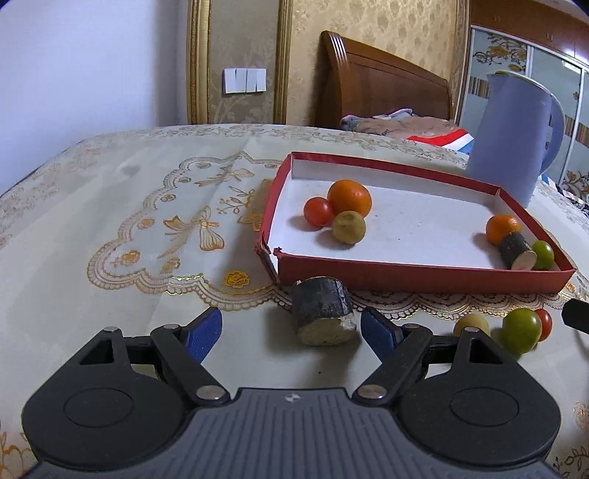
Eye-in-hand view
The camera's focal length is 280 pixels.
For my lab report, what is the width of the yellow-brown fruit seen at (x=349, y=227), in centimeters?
Best guess: 3.0 cm.

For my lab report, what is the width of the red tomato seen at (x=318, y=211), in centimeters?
Best guess: 2.6 cm.

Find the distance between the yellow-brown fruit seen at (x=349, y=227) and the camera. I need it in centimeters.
It's 22.2 cm away.

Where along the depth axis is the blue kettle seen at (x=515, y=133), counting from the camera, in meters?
0.318 m.

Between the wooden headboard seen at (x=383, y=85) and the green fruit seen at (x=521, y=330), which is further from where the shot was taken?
Looks like the wooden headboard.

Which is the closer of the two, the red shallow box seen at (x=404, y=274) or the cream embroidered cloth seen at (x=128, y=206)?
The red shallow box is the nearer one.

